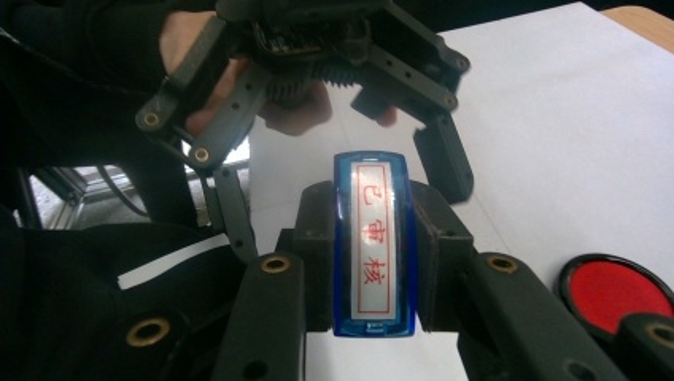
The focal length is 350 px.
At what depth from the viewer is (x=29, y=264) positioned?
273 mm

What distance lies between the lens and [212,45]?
0.447 ft

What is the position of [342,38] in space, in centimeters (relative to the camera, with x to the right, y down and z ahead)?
(0.3, -6.4, 14.5)

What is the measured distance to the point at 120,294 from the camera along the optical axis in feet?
0.943

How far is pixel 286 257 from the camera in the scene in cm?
7.3

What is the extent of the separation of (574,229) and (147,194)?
48.0 cm

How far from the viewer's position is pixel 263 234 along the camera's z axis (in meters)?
0.303

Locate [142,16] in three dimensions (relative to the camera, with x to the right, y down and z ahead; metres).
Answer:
(-0.117, -0.106, 0.207)

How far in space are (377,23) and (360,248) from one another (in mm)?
116

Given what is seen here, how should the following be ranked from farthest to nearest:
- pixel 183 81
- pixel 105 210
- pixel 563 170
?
pixel 105 210 > pixel 563 170 > pixel 183 81

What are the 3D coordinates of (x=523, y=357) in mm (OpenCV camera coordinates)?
(27, 24, 49)

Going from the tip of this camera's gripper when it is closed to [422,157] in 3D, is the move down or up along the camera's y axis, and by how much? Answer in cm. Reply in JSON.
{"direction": "up", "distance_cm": 2.5}

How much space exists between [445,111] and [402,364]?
0.162 meters

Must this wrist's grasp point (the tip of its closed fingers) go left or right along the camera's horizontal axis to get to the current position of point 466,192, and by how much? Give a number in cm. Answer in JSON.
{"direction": "right", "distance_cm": 4.8}

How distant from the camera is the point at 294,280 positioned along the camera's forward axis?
67 millimetres

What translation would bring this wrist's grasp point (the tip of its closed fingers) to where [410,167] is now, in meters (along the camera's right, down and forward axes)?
(0.063, -0.031, 0.219)

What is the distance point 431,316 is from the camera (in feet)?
0.263

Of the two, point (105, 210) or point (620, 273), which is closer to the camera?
point (620, 273)

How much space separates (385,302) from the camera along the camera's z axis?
8.6 centimetres

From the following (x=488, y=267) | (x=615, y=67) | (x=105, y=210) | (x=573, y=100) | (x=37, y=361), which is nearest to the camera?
(x=488, y=267)

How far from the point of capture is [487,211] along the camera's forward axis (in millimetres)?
289

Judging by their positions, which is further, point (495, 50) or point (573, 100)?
point (495, 50)

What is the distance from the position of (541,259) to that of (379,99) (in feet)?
0.601

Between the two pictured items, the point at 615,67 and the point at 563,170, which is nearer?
the point at 563,170

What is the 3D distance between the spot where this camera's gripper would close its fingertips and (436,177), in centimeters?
6.5

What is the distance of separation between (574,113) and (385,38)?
29.0cm
